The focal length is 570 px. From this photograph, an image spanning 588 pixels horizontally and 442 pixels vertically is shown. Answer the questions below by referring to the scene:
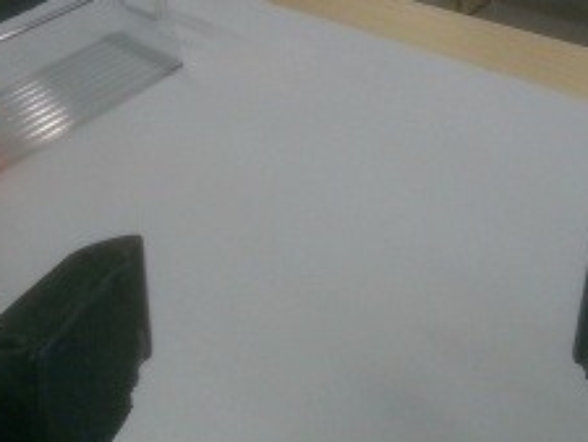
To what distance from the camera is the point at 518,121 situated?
1.100 feet

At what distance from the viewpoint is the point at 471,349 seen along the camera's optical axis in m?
0.234

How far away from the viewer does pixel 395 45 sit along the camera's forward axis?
41.3cm

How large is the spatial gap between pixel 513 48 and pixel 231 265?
29.4cm

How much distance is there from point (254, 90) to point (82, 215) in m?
0.144

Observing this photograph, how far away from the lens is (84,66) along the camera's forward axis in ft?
1.208

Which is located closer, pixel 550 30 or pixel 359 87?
pixel 359 87

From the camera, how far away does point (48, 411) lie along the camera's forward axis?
0.213 ft

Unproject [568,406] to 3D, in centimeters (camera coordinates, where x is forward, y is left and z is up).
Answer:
(21.2, -10.5, -7.1)

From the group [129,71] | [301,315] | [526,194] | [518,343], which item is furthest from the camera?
[129,71]

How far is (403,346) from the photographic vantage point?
0.238 m

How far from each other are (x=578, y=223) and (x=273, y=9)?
0.310 metres

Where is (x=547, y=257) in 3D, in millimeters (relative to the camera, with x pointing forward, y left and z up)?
(262, -119, -17)

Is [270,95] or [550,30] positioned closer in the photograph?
[270,95]

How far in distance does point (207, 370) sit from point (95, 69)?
22.8 cm

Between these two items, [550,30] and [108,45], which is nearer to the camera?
[108,45]

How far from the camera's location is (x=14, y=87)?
34.3 centimetres

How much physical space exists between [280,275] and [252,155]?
9.5 cm

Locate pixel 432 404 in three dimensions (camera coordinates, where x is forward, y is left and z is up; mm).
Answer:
(219, -54, -71)

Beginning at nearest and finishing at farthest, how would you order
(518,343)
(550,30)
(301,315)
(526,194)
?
1. (518,343)
2. (301,315)
3. (526,194)
4. (550,30)

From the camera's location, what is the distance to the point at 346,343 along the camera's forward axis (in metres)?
0.243

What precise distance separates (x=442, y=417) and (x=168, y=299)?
13.4cm

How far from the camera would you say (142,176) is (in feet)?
1.110
